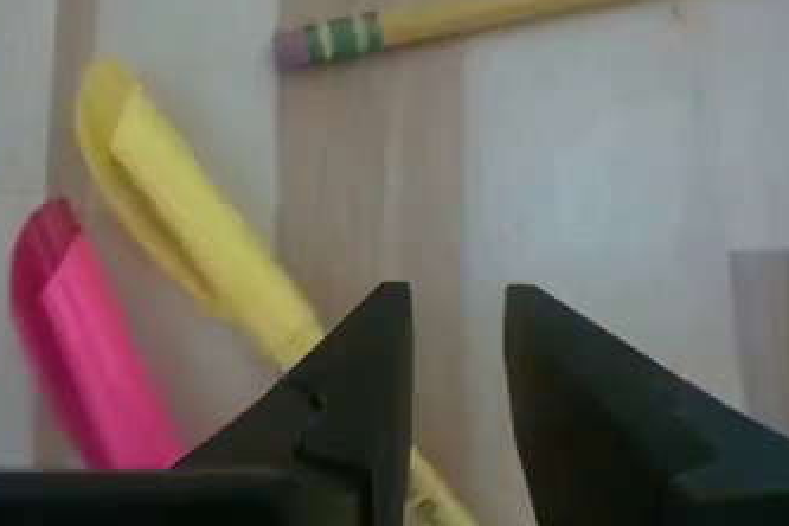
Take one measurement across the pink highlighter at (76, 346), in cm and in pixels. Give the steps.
True size ≈ 1.9 cm
Opposite edges: (31, 368), (127, 323)
Size in pixels = √((127 - 31)² + (368 - 323)²) = 106 px
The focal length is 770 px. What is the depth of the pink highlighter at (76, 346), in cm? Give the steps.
Depth = focal length × true size / size in pixels = 770 × 1.9 / 106 = 13.8 cm
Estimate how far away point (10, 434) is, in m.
0.137
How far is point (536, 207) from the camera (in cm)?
15.2
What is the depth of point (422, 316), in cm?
14.6
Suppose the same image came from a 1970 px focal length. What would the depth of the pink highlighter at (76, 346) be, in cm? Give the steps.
Depth = focal length × true size / size in pixels = 1970 × 1.9 / 106 = 35.3 cm
